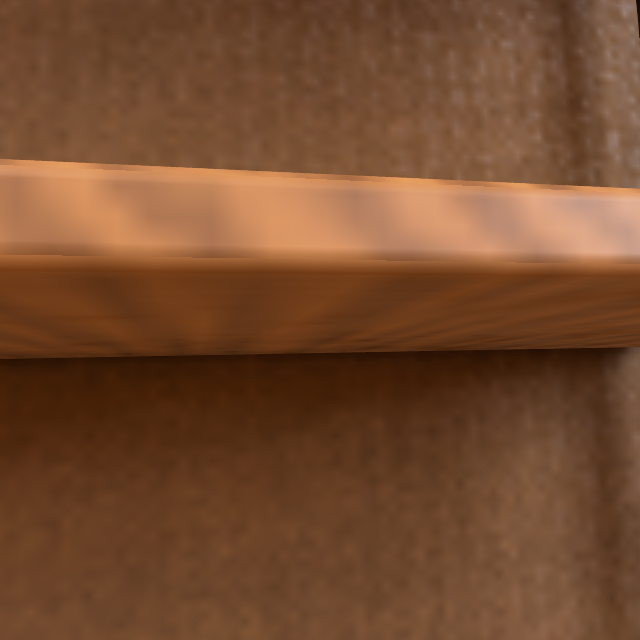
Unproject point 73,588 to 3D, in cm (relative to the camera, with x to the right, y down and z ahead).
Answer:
(-24.6, 26.8, 58.7)

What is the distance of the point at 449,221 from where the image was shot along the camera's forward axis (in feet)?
0.659

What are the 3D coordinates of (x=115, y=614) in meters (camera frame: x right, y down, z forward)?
(-0.206, 0.297, 0.592)

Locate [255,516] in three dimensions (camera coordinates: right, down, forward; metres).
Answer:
(-0.069, 0.211, 0.632)

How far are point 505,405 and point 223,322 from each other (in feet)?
1.572

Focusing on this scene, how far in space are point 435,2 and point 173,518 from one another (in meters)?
0.695

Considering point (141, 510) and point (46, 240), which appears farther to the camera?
point (141, 510)

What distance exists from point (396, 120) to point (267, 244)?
58.7cm

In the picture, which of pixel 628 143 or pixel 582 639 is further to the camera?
pixel 628 143

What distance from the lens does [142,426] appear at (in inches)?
24.34

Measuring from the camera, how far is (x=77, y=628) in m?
0.584

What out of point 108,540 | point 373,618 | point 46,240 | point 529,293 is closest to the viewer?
point 46,240

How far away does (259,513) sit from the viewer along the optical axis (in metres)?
0.633

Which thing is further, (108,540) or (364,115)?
(364,115)

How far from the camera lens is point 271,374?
0.653 metres

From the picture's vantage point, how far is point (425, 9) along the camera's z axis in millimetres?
746

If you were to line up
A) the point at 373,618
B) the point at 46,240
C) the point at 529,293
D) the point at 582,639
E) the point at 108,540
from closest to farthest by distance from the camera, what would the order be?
1. the point at 46,240
2. the point at 529,293
3. the point at 108,540
4. the point at 373,618
5. the point at 582,639

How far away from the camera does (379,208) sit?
0.196 m

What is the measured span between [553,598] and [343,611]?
0.254 m

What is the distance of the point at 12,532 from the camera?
1.908 feet

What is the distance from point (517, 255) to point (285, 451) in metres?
0.483

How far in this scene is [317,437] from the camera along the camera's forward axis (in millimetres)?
655

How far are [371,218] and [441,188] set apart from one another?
0.093 feet
